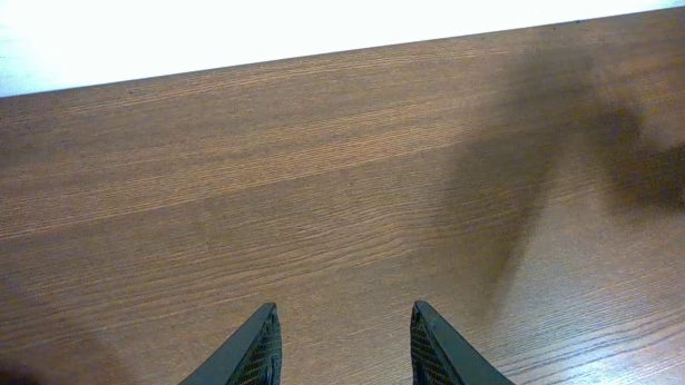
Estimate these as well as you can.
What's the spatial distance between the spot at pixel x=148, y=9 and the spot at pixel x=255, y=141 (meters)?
0.150 m
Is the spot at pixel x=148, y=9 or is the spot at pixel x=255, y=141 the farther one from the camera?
The spot at pixel x=255, y=141
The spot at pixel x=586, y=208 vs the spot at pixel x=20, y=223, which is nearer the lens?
The spot at pixel x=20, y=223
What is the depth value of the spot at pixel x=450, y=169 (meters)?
0.416 m
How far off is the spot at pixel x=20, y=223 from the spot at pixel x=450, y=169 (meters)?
0.434 m
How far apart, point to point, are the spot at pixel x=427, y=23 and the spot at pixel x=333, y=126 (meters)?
0.173 m
